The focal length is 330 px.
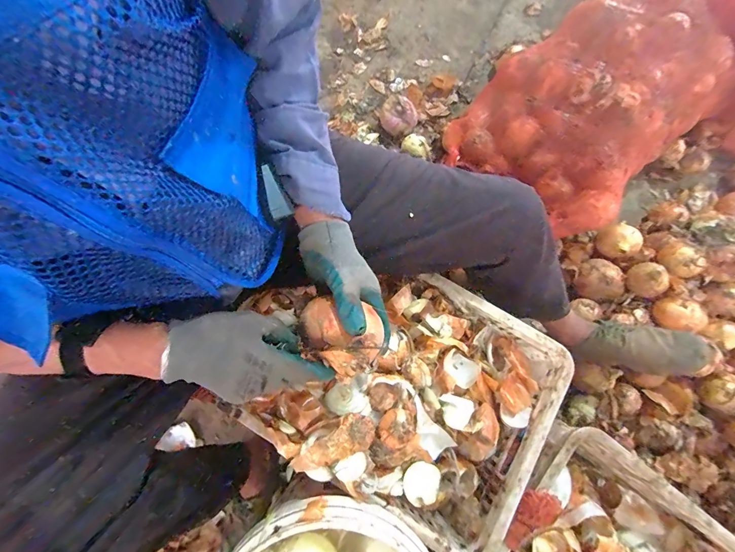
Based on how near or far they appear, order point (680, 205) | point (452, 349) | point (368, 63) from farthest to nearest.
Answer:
point (368, 63) → point (680, 205) → point (452, 349)

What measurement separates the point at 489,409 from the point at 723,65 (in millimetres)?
965

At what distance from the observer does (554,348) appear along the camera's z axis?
542 mm

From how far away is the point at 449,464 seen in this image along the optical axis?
1.808ft

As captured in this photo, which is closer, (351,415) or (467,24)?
(351,415)

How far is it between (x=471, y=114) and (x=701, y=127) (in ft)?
2.017

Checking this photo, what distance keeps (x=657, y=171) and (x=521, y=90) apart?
1.544 ft

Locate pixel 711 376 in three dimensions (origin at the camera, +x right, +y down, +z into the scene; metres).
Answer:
(0.716, 0.209, 0.696)

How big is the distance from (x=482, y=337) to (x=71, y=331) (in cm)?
55.0

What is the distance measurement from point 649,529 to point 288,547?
22.96 inches

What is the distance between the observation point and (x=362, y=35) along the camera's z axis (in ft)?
3.387

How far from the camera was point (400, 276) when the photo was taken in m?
0.554

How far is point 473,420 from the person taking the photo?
1.764 ft

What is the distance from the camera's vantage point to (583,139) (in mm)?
781

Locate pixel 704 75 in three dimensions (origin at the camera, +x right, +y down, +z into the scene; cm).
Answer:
(74.1, -44.0, 73.7)

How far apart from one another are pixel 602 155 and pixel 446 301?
1.809 ft

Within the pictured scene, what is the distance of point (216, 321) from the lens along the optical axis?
367 millimetres

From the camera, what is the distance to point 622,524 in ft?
1.895

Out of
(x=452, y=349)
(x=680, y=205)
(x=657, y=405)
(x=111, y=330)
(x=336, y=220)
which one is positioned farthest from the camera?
(x=680, y=205)

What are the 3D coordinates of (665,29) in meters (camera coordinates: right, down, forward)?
(0.642, -0.531, 0.721)

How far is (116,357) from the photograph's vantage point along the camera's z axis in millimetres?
334

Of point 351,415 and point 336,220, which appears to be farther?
point 351,415

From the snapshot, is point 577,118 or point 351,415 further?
point 577,118
